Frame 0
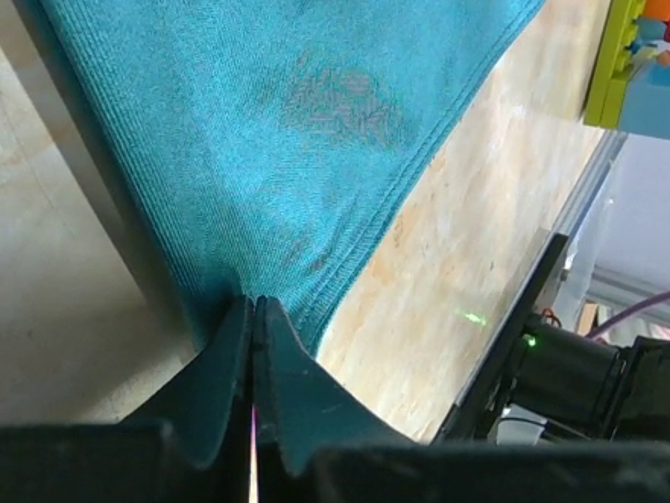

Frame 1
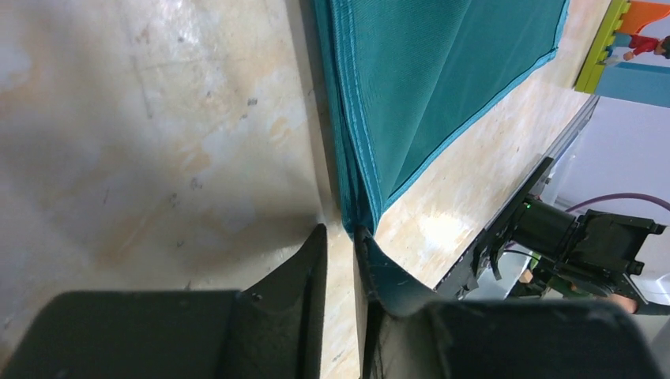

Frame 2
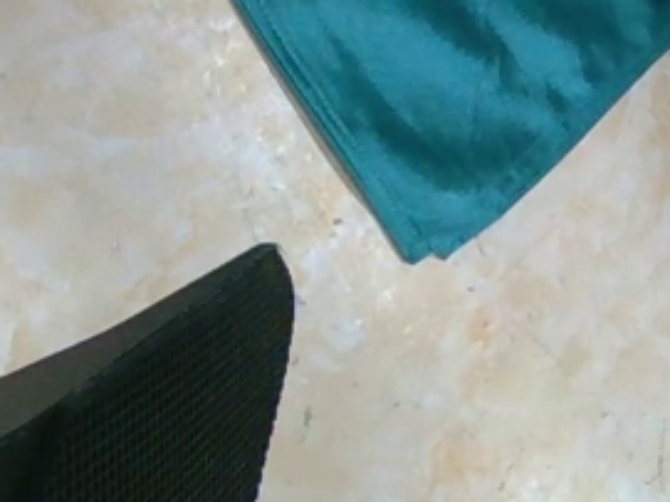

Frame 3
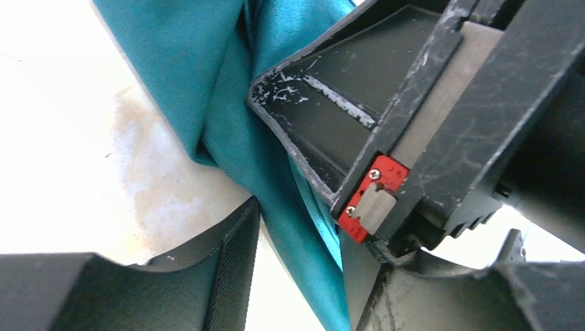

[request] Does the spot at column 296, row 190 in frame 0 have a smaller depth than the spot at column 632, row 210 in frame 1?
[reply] Yes
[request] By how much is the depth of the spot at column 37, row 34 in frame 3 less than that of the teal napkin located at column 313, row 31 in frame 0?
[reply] 4.0 cm
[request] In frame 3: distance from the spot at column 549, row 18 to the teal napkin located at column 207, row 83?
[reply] About 11.1 cm
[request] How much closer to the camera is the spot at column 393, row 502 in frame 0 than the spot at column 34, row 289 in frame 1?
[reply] 4.6 cm
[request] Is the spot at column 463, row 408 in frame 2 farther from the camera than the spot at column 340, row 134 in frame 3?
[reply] Yes
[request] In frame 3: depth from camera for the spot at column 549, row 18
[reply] About 4.5 cm
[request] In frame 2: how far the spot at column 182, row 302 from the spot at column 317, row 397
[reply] About 24.6 cm
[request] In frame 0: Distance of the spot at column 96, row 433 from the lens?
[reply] About 3.3 cm
